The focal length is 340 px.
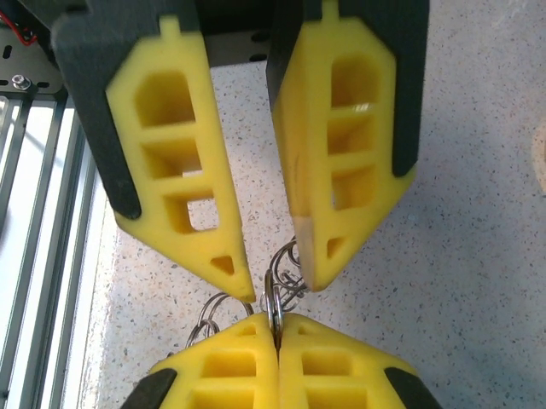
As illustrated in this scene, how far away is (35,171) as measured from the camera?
0.955ft

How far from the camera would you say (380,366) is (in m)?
0.063

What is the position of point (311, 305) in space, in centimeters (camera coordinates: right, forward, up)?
(3.2, 28.2, -8.3)

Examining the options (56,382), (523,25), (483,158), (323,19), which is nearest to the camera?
(323,19)

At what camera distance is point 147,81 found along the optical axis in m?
0.065

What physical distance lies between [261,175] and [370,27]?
0.821ft

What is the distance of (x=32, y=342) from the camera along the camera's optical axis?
0.250m

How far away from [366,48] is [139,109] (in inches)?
1.87

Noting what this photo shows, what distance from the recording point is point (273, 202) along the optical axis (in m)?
0.307

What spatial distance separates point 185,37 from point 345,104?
0.039 metres

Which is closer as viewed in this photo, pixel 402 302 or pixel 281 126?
pixel 281 126

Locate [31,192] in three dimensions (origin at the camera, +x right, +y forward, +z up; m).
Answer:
(-0.210, 0.285, 0.014)

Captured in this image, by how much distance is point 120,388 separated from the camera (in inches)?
9.67

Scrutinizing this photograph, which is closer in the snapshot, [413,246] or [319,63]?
[319,63]

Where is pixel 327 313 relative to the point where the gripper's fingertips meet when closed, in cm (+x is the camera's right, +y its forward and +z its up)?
(4.3, 18.8, -5.5)

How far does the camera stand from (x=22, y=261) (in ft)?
0.876

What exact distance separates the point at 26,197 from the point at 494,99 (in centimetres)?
48.9

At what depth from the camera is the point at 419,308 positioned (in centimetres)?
29.2

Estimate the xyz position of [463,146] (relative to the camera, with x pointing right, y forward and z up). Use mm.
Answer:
(202, 354, 66)

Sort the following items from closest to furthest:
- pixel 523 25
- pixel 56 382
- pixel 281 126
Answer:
pixel 281 126
pixel 56 382
pixel 523 25

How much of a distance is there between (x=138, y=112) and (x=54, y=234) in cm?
26.7

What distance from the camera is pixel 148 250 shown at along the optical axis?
0.281 metres

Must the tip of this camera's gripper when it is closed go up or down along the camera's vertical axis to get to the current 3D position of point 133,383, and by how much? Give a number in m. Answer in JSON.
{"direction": "down", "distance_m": 0.097}

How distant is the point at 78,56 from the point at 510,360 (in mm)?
368

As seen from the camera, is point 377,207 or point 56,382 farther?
point 56,382

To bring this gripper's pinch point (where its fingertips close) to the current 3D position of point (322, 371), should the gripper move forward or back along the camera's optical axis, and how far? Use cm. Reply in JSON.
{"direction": "back", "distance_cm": 2.0}

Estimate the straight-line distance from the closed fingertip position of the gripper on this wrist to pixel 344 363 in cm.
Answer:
2.6
